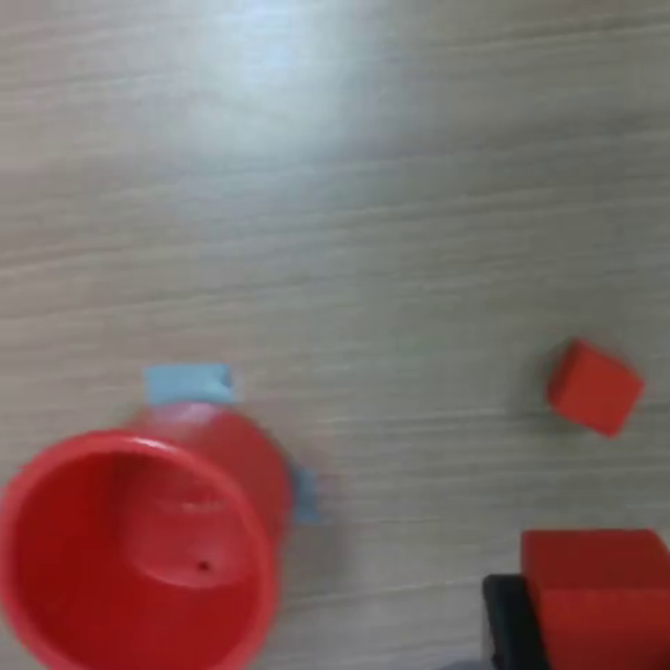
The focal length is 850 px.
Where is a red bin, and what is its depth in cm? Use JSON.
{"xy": [136, 538], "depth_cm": 35.1}
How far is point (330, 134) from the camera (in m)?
0.324
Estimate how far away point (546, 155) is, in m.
0.322
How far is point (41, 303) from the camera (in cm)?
34.1
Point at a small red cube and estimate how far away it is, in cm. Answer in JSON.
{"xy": [595, 390], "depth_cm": 31.1}
